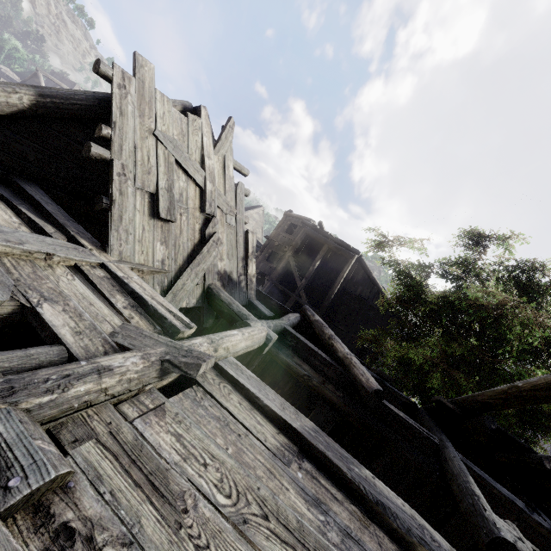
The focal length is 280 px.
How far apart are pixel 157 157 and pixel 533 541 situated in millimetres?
10040

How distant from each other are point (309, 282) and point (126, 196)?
1999 centimetres

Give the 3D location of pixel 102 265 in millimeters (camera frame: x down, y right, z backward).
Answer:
(-134, -2356, -3742)

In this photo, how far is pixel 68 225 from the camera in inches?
161

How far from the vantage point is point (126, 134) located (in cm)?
455

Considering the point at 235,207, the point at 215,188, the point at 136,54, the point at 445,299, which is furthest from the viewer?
the point at 445,299

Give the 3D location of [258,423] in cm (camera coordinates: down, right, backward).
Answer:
(144, -16, -268)

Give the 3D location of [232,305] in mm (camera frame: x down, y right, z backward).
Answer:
(609, -874, -5648)

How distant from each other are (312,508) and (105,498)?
156 centimetres

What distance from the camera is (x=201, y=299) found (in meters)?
5.69

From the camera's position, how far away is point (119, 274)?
3.70 meters

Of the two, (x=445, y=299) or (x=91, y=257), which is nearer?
(x=91, y=257)

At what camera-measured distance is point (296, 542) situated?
1.72 metres

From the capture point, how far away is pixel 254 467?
2.15 metres

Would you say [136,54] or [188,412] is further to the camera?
[136,54]

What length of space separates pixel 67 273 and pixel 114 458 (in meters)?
2.51

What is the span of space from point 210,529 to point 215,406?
105 centimetres

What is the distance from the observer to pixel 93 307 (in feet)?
9.58

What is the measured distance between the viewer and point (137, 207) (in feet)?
15.0

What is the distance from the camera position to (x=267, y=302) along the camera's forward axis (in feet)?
31.8

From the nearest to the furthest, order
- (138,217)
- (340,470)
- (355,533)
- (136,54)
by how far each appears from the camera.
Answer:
(355,533) → (340,470) → (138,217) → (136,54)

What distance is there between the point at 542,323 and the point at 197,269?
9414 mm

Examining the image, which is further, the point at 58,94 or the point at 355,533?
the point at 58,94
